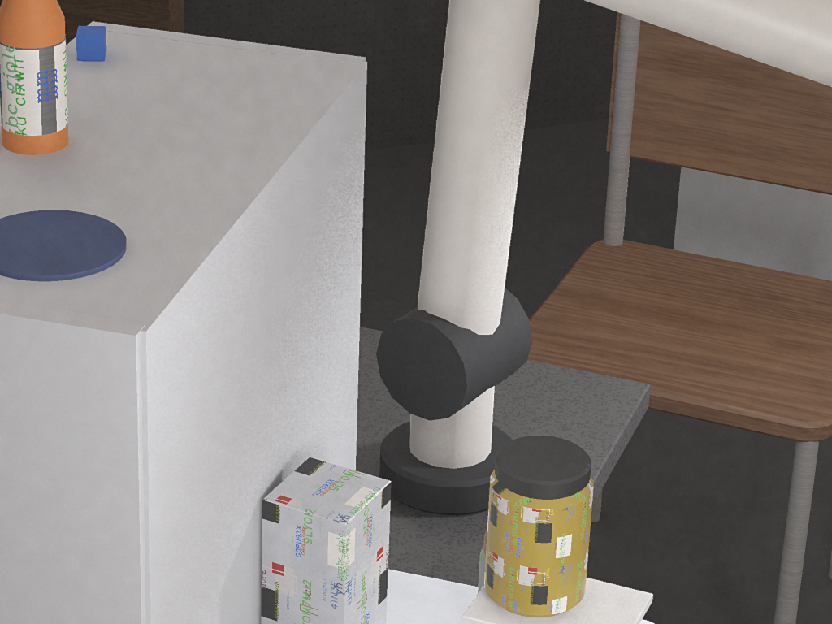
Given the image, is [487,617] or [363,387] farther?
[363,387]

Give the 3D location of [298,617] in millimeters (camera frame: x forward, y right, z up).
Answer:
(1810, -88, -229)

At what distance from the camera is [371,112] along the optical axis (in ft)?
15.85

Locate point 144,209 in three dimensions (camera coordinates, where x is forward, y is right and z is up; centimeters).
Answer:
(163.5, -18.4, 7.0)

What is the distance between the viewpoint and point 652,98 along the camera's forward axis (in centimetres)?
331.9

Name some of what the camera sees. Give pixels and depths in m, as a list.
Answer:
- jar (539, 526): 1.681 m
- block (91, 43): 1.869 m

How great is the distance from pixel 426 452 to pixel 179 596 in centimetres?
56.3

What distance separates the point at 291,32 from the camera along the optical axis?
468.1 centimetres

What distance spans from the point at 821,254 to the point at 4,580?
287.1 cm

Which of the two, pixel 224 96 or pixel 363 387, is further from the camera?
pixel 363 387

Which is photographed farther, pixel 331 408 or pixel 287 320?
pixel 331 408

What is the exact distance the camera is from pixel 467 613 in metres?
1.72

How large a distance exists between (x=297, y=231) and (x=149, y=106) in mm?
148

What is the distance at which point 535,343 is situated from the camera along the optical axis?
3.15 m

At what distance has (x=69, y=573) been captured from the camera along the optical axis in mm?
1563

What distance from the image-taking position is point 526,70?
6.533ft

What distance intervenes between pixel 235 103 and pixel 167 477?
36.3 centimetres

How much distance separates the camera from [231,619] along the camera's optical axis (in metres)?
1.76
